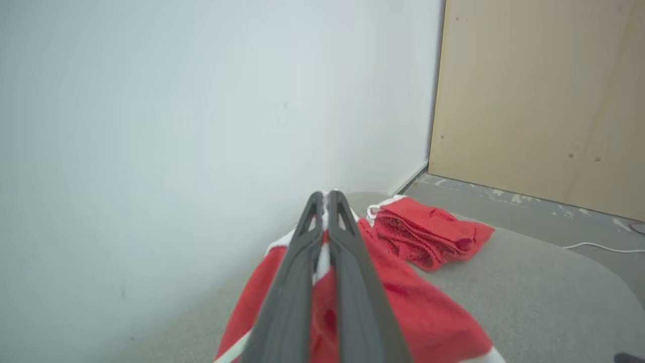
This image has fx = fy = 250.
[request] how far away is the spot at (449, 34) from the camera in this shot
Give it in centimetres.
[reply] 112.9 centimetres.
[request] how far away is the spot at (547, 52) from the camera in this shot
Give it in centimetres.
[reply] 97.3 centimetres.
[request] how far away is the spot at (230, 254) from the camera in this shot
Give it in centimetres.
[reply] 51.7 centimetres.
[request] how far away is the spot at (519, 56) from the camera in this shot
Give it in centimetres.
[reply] 102.8 centimetres.
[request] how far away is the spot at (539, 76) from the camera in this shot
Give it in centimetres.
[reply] 101.7 centimetres.
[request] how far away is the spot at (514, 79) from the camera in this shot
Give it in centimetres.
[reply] 106.6 centimetres.
